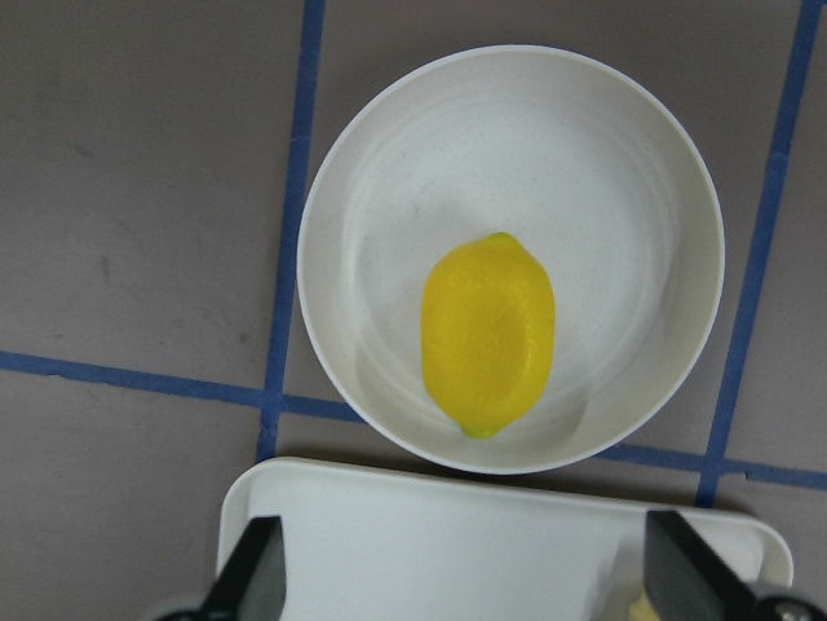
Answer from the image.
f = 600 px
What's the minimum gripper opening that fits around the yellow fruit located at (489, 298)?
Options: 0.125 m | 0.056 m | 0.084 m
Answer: 0.056 m
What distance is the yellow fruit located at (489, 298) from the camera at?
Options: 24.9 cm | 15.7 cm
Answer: 24.9 cm
